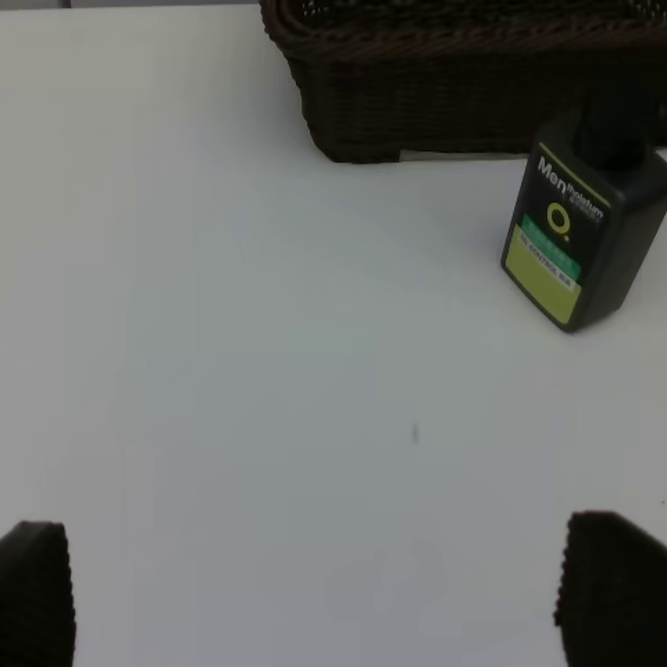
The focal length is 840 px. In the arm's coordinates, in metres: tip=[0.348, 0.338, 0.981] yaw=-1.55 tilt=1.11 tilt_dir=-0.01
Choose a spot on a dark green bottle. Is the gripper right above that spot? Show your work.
Dark green bottle: pixel (584, 229)
Going straight down, the gripper lands: below the image
Gap right in the image ≈ 0.139 m
Gap up in the image ≈ 0.227 m
Image right, in the arm's axes = (cos(yaw), sin(yaw)) = (cos(-1.55), sin(-1.55)) = (0.021, -1.000)
Image up, in the arm's axes = (-sin(yaw), cos(yaw)) = (1.000, 0.021)
Move = gap right × image right + gap up × image up = 0.139 × (0.021, -1.000) + 0.227 × (1.000, 0.021) = (0.230, -0.134) m
Target = tip + move = (0.348, 0.338) + (0.230, -0.134) = (0.578, 0.204) m
Length of the move = √(0.230² + (-0.134)²) = 0.266 m
Lined up (within 0.02 m)? 0.266 ≥ 0.02, so no
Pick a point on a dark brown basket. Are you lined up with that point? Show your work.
Dark brown basket: pixel (439, 84)
Going straight down, the gripper lands: below the image
Gap right in the image ≈ 0.089 m
Gap up in the image ≈ 0.348 m
Image right, in the arm's axes = (cos(yaw), sin(yaw)) = (cos(-1.55), sin(-1.55)) = (0.021, -1.000)
Image up, in the arm's axes = (-sin(yaw), cos(yaw)) = (1.000, 0.021)
Move = gap right × image right + gap up × image up = 0.089 × (0.021, -1.000) + 0.348 × (1.000, 0.021) = (0.350, -0.082) m
Target = tip + move = (0.348, 0.338) + (0.350, -0.082) = (0.698, 0.256) m
Length of the move = √(0.350² + (-0.082)²) = 0.359 m
Lined up (within 0.02 m)? 0.359 ≥ 0.02, so no
